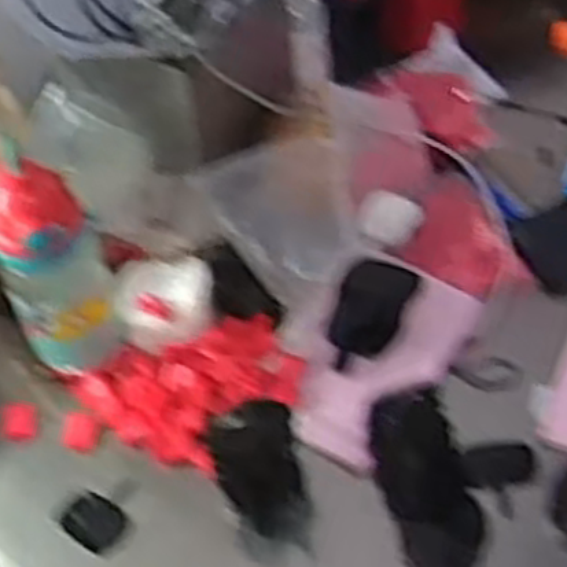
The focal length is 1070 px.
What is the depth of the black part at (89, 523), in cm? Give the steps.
Endpoints: (69, 501), (119, 541)
True size ≈ 4.8 cm
Size in the image = √((119 - 69)² + (541 - 501)²) = 64 px
Depth = focal length × true size / size in the image = 1070 × 4.8 / 64 = 80.2 cm
